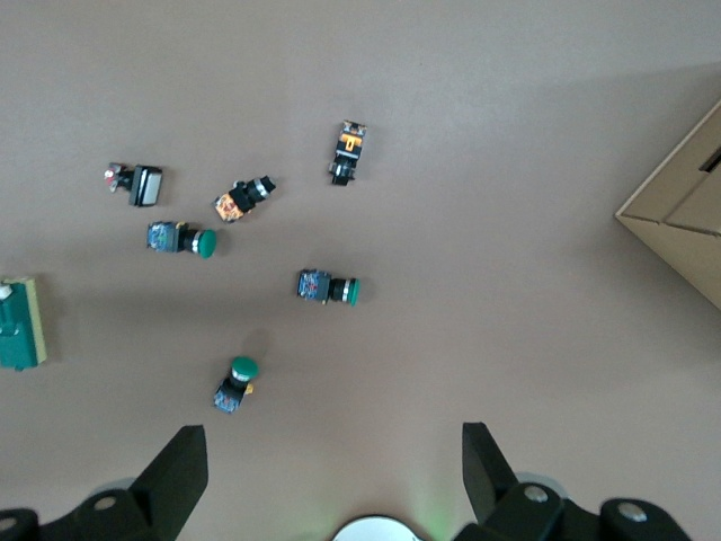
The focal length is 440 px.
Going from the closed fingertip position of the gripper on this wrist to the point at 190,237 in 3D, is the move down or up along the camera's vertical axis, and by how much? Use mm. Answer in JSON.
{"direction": "up", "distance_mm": 104}

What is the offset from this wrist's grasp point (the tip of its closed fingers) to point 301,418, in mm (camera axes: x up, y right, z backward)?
(-158, -81, -483)

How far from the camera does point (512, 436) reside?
65.6 centimetres

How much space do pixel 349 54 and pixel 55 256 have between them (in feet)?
1.54

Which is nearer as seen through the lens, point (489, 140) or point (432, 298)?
point (489, 140)

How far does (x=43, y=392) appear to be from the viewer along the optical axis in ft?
2.08

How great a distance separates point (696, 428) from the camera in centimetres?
65.3

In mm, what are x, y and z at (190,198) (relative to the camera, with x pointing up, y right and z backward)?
(95, -223, -563)

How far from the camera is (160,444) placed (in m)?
0.66

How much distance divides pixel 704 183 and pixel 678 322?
23.6 cm

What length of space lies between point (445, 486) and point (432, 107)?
1.829 feet

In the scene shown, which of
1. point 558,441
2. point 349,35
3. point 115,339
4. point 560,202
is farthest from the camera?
point 558,441

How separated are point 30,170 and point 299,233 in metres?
0.35

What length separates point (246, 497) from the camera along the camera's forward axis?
0.68 meters

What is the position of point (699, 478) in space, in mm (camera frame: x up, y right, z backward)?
(-322, 524, -675)

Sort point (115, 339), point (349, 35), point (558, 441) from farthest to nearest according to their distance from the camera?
point (558, 441) > point (115, 339) > point (349, 35)

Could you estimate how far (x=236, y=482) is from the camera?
0.67 metres

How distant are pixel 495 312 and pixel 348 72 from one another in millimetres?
368

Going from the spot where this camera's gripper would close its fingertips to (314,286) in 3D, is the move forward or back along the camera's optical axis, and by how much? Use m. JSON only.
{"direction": "forward", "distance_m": 0.401}

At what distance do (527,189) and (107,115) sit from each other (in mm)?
539

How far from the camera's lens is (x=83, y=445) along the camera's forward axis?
657 mm

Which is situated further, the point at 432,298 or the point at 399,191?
the point at 432,298

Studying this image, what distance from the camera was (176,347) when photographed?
61.6cm

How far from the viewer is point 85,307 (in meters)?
0.60

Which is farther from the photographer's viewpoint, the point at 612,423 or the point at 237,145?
the point at 612,423

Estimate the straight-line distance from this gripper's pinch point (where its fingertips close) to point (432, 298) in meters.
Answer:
0.45

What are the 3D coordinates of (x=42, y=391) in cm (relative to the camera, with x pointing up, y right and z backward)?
(-17.5, -47.1, -63.4)
